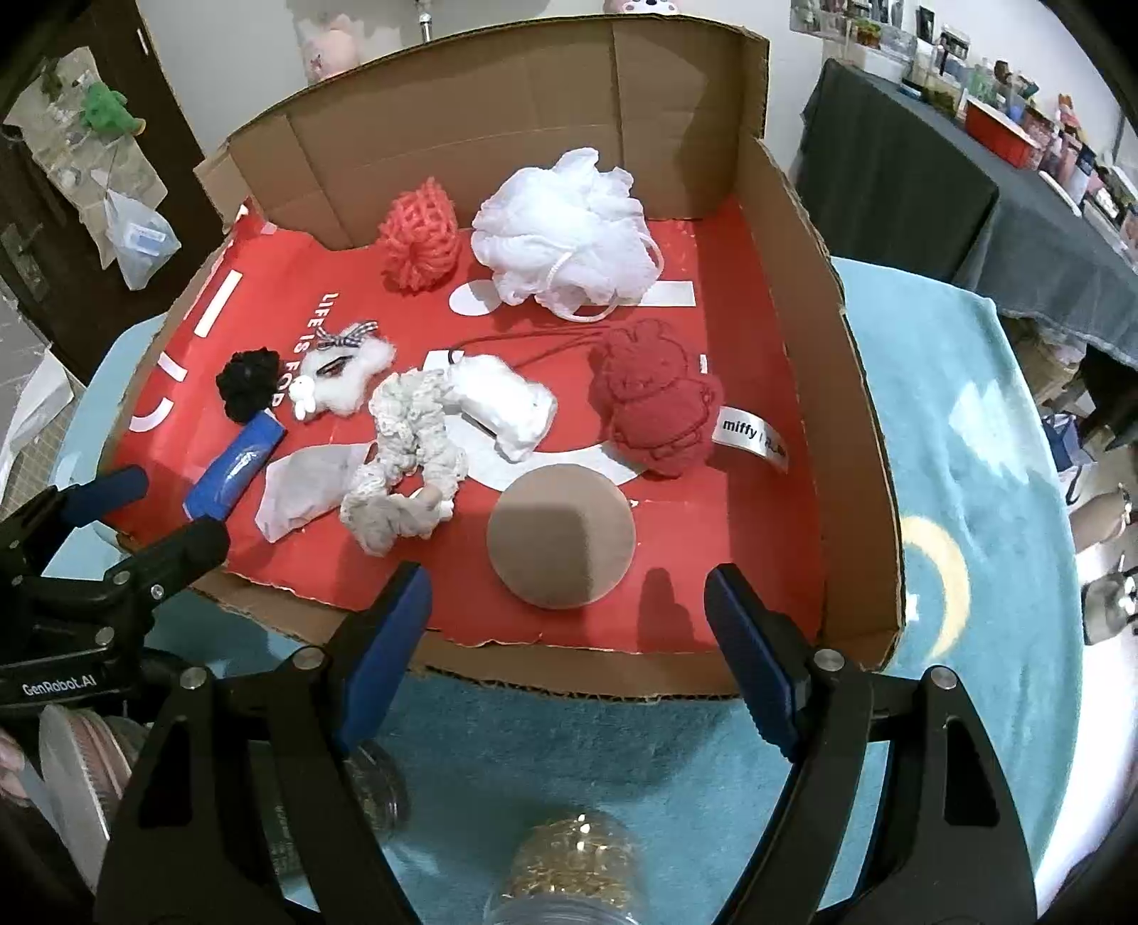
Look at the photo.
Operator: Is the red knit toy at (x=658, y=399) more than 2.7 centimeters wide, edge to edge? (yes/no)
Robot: yes
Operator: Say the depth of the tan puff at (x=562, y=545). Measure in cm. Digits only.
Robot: 15.4
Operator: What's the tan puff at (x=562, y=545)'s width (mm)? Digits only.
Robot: 54
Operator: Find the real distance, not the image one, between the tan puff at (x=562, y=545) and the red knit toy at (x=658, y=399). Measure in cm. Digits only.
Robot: 6.2
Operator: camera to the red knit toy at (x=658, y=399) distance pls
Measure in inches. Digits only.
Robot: 6.1
